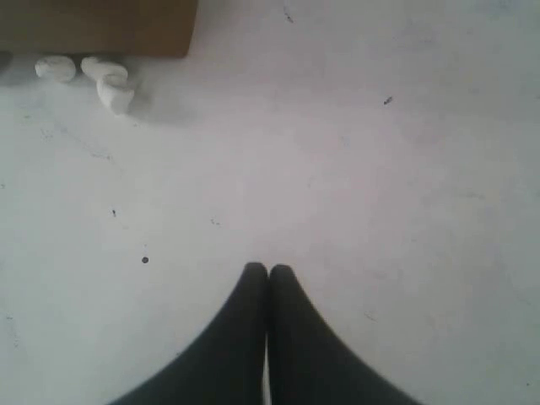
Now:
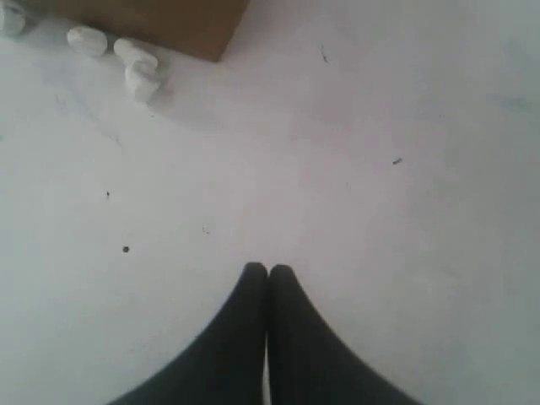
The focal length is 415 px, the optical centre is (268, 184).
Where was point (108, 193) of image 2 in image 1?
[114, 211]
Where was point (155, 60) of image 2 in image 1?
[124, 69]
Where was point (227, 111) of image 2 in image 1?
[206, 101]
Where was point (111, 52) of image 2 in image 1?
[81, 73]
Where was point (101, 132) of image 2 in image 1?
[90, 153]
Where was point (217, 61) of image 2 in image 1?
[185, 55]
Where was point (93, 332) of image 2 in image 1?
[129, 345]
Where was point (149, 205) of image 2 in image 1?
[153, 212]
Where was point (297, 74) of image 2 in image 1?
[266, 46]
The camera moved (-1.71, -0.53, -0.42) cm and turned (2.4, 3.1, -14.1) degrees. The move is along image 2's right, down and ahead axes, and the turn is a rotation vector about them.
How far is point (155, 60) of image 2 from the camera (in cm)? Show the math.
Match in image 1: (124, 69)
Lens distortion: small
With the camera's turn undone = (124, 69) rotated by (-2.4, -3.1, 14.1) degrees = (131, 51)
Disparity in x = 131 - 155 = -24 px
Pixels from centre = 131 - 268 = -137 px
Depth = (focal length * move right - pixels from centre * move ahead) / disparity = (415 * (-1.71) - (-137) * (-0.42)) / (-24) = (-709.65 - 57.54) / (-24) = -767.19 / (-24) = 32.0 cm
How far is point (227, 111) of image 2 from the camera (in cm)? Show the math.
Match in image 1: (206, 101)
Lens distortion: small
With the camera's turn undone = (206, 101) rotated by (-2.4, -3.1, 14.1) degrees = (204, 103)
Disparity in x = 204 - 227 = -23 px
Pixels from centre = 204 - 268 = -64 px
Depth = (focal length * move right - pixels from centre * move ahead) / disparity = (415 * (-1.71) - (-64) * (-0.42)) / (-23) = (-709.65 - 26.88) / (-23) = -736.53 / (-23) = 32.0 cm
